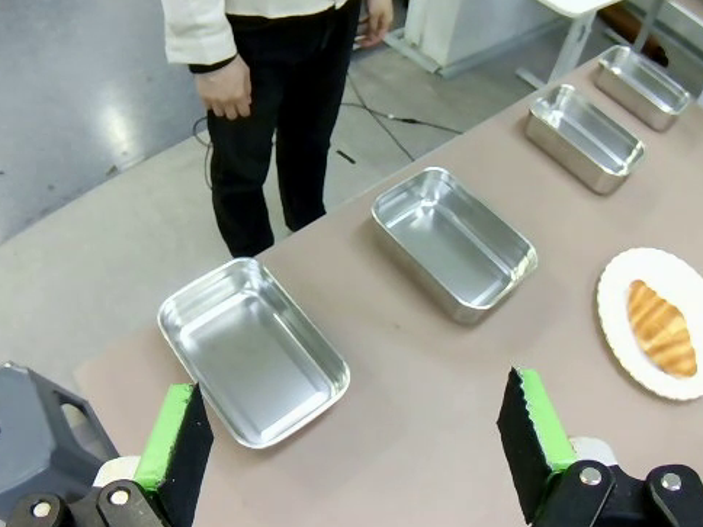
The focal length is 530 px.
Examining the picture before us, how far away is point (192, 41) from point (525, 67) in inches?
85.34

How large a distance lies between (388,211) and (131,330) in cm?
117.1

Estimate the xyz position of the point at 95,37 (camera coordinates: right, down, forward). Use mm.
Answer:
(-1318, -1180, 2334)

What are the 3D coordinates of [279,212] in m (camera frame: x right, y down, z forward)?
(-0.247, -0.175, 1.797)

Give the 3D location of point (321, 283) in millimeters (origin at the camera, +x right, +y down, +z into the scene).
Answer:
(-34, 23, 606)

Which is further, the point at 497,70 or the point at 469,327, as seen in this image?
the point at 497,70

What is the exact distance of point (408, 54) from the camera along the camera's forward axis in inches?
93.17

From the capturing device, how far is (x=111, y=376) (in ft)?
1.693

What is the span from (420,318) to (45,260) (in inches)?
59.83

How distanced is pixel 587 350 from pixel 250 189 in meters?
0.926

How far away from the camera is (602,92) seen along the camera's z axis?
0.889 meters

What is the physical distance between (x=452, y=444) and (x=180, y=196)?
153.6 centimetres

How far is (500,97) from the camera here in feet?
7.402

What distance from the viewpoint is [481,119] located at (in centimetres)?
215.8

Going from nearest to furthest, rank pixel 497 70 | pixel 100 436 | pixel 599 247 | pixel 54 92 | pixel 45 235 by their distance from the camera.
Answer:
pixel 599 247
pixel 100 436
pixel 45 235
pixel 54 92
pixel 497 70

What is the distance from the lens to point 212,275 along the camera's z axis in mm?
534

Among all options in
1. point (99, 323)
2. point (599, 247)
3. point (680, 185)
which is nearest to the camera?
point (599, 247)

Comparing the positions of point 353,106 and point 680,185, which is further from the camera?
point 353,106

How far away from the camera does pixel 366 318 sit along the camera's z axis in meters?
0.588

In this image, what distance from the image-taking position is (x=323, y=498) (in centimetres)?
47.6

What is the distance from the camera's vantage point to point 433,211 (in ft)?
2.213

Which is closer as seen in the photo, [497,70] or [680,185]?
[680,185]

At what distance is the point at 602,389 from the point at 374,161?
1515 mm
